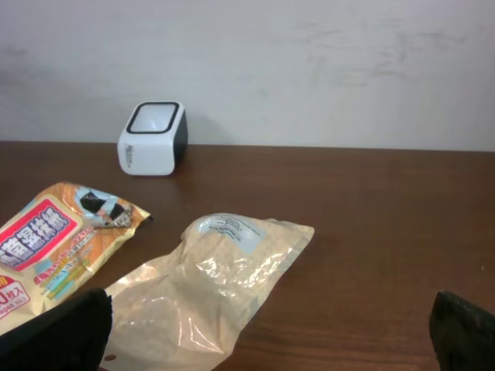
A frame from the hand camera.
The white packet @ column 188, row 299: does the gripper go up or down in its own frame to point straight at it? down
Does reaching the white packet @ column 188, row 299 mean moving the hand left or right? left
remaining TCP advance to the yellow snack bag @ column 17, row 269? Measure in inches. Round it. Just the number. 7
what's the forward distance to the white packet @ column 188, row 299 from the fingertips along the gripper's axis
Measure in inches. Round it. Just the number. 6
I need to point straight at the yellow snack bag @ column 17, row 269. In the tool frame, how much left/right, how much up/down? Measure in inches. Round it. 9 to the left, 5 down
